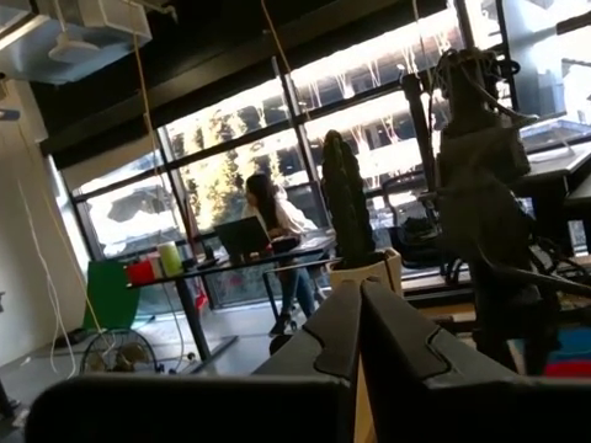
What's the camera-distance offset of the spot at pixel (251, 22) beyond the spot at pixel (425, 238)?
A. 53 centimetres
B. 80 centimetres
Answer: A.
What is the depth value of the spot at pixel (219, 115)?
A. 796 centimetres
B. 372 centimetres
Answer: B.
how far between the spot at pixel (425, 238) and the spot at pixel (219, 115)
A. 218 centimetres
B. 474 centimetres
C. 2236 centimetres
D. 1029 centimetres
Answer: A.
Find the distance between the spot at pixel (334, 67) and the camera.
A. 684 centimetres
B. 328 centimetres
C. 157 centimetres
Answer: B.
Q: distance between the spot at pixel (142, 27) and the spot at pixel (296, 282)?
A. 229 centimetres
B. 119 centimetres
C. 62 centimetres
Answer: A.
